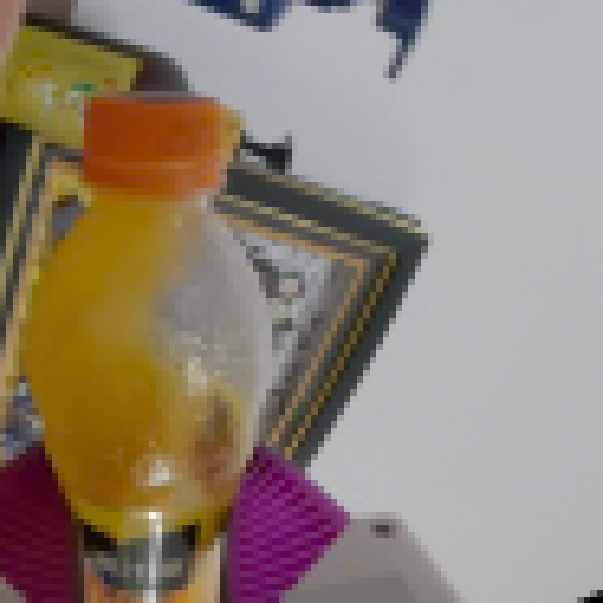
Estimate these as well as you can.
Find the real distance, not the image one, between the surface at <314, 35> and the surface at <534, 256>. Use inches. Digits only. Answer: 12.2
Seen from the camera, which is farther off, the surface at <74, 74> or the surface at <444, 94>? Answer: surface at <444, 94>
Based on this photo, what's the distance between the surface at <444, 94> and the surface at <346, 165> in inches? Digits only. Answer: 4.4
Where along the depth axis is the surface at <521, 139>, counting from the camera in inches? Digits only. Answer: 19.7
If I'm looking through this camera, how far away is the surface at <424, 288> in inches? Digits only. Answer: 21.8
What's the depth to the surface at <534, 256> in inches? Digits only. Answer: 21.6
